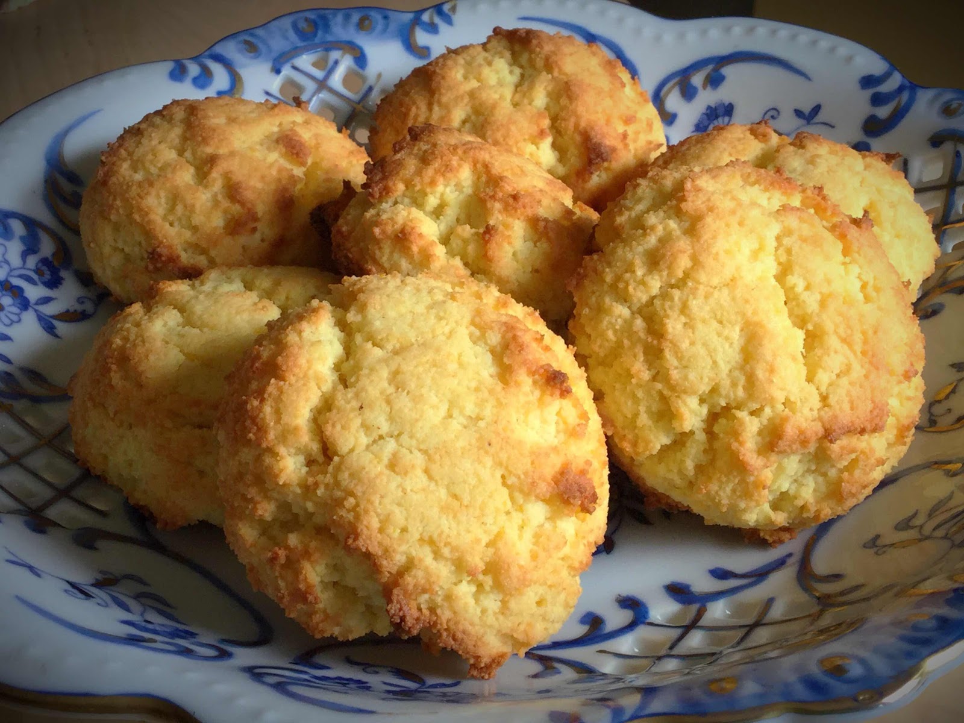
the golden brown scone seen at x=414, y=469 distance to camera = 22 centimeters
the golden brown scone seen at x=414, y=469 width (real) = 7 centimeters
